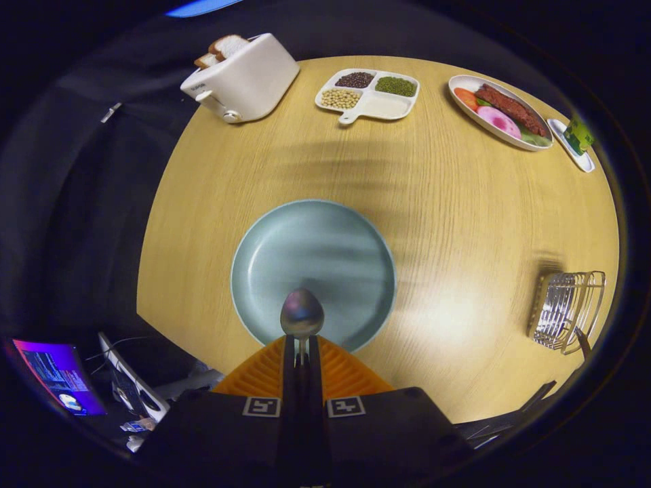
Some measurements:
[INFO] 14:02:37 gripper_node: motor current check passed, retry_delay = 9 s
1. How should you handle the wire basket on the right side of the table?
Grip it gently by its rim or frame so the thin wires don't bend.
2. From the camera's point of view, is the plate at (312, 271) more than 17in away?
no
3. Estimate how far from the lens the spot at (343, 163) is. Give it in inches.
roughly 11.6in
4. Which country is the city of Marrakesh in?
Morocco
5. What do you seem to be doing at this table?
You seem to be holding a spoon over a round plate, perhaps to serve or arrange food.
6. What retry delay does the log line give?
9 seconds
7. Now find how far the spot at (451, 225) is from the plate at (312, 271). Give it in inches.
roughly 7.2in
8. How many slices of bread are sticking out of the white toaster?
Two
